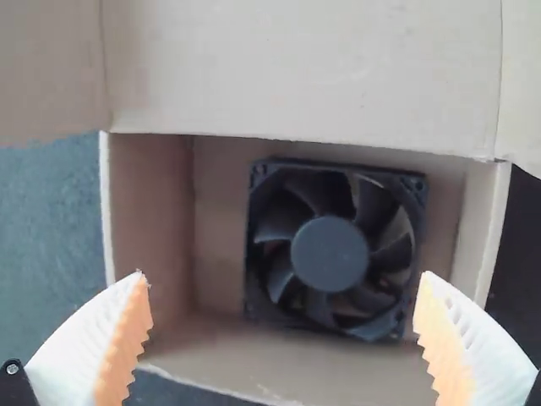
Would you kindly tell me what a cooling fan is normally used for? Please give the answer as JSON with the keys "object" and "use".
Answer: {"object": "cooling fan", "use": "moving air to cool electronics such as a computer"}
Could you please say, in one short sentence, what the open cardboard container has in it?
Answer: A black fan is in the cardboard box.
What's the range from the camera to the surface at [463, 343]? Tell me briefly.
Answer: Somewhere near 10.4 cm.
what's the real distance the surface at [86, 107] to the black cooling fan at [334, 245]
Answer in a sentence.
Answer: It comes to 14.0 cm.
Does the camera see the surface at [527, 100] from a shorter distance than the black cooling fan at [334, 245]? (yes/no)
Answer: yes
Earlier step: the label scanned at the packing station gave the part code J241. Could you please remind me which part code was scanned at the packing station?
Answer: Part code J241.
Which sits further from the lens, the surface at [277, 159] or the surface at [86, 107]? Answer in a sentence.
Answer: My answer is the surface at [277, 159].
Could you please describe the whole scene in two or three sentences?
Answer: An open cardboard box sits on a dark surface with its flaps folded outward, and a square black cooling fan lies inside it. Two curved white gripper fingers with ridged orange inner edges reach in from the lower left and lower right.
